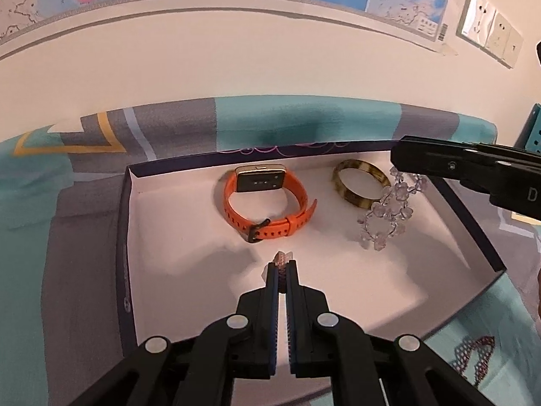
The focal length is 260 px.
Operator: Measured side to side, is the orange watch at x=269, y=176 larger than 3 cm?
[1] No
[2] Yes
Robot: [2] Yes
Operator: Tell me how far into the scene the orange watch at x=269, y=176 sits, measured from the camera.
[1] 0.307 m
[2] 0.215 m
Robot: [2] 0.215 m
